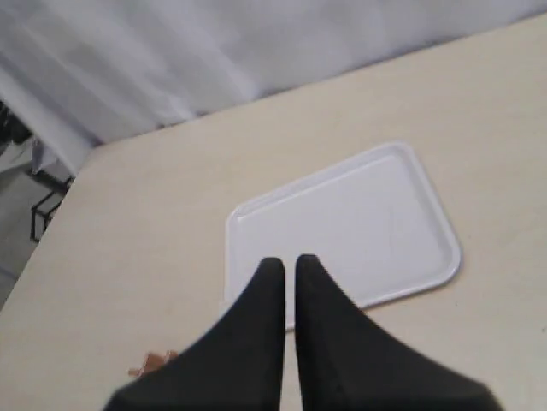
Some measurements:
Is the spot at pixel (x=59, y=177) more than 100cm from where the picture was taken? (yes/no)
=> yes
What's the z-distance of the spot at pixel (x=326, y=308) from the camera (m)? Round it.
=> 0.09m
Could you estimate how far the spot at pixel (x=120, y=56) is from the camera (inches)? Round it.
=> 29in
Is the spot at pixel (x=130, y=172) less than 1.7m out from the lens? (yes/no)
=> yes
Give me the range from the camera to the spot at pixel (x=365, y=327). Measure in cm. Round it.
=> 8cm
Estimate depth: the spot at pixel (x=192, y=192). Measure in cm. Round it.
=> 67cm
